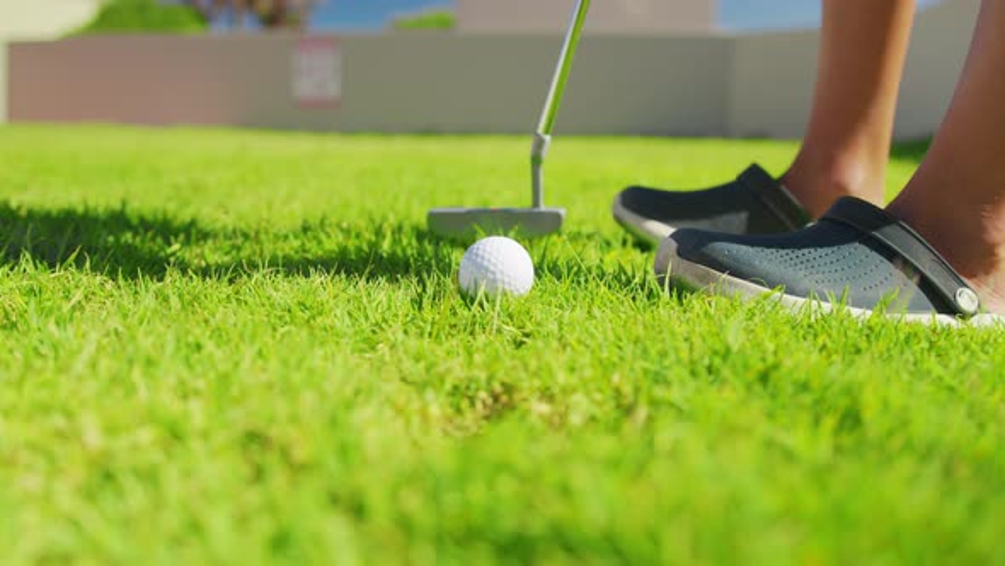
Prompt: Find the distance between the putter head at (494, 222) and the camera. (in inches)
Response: Approximately 33.5 inches

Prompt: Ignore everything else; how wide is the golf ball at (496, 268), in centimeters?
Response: Approximately 4.1 centimeters

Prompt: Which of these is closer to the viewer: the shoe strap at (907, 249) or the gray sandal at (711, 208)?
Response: The shoe strap

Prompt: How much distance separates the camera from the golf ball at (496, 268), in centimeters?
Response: Approximately 66.6 centimeters

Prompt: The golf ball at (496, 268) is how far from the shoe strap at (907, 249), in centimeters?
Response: Approximately 23.3 centimeters

